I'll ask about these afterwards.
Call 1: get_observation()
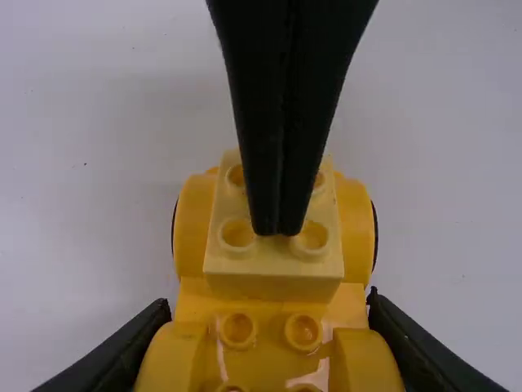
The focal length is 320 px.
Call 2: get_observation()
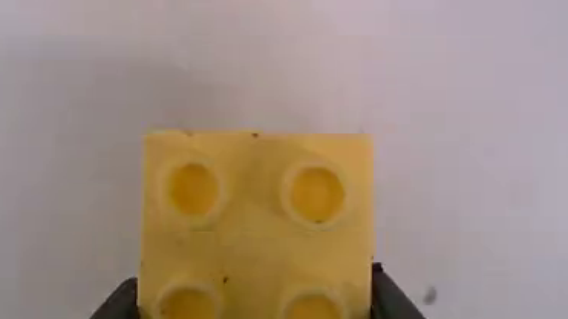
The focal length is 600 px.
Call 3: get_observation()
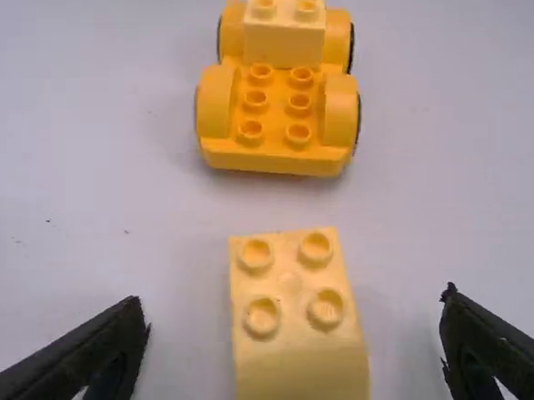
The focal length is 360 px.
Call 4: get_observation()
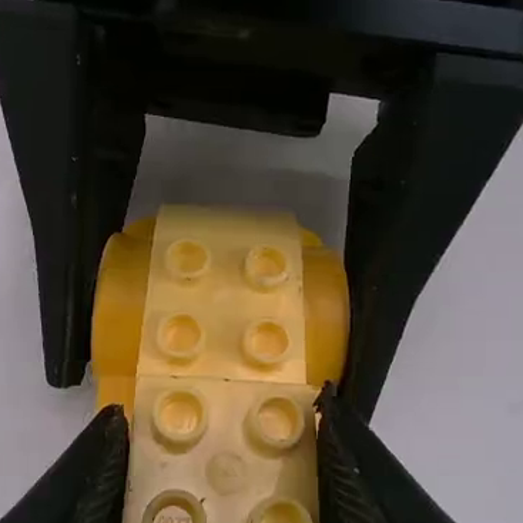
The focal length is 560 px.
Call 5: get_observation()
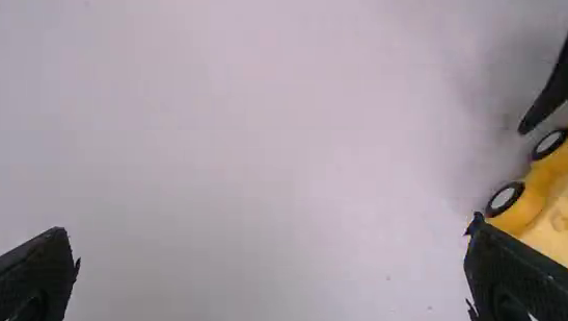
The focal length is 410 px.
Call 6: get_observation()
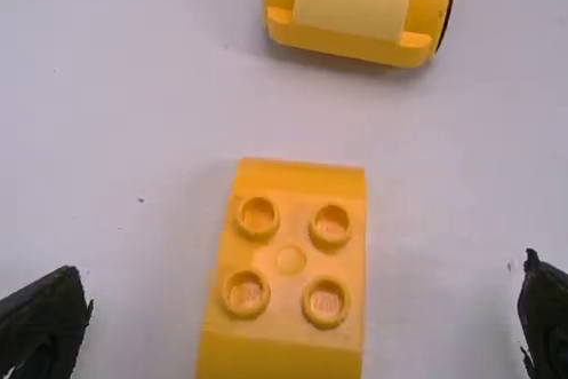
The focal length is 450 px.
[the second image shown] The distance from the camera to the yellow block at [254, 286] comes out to eight centimetres.
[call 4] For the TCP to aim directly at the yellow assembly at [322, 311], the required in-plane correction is two centimetres right and one centimetre up.
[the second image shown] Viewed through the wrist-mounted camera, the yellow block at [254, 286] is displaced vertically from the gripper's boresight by one centimetre up.
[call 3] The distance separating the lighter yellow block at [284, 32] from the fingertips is ten centimetres.
